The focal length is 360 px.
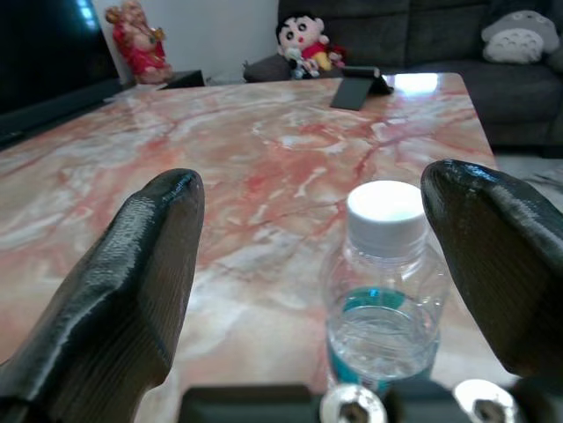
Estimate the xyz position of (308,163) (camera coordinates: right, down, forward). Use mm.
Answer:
(34, -60, 457)

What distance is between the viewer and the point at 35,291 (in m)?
0.319

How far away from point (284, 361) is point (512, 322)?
0.184 m

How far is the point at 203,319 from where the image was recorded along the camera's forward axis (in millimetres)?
264

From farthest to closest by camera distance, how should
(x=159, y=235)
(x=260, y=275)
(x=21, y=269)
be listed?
(x=21, y=269)
(x=260, y=275)
(x=159, y=235)

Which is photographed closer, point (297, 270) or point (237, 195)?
point (297, 270)

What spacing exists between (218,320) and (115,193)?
0.915 ft

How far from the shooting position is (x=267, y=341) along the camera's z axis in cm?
24.3

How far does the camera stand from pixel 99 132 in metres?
0.740

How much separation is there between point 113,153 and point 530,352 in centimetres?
63.6

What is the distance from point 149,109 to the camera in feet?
2.773

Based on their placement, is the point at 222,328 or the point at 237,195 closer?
the point at 222,328

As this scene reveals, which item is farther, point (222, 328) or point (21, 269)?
point (21, 269)

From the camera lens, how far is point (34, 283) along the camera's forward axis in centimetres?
32.9

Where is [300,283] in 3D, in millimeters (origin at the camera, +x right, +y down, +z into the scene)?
(15, 57, 280)

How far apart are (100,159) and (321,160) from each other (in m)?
0.368

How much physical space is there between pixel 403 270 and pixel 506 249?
66 millimetres

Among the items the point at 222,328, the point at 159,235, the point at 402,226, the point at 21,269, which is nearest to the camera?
the point at 159,235

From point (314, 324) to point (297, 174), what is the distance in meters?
0.224

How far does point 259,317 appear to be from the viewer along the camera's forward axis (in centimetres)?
25.9

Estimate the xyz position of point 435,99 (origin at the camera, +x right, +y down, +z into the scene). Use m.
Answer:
(0.264, -0.190, 0.607)

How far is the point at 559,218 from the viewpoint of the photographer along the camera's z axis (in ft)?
0.207

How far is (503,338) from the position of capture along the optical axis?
70mm
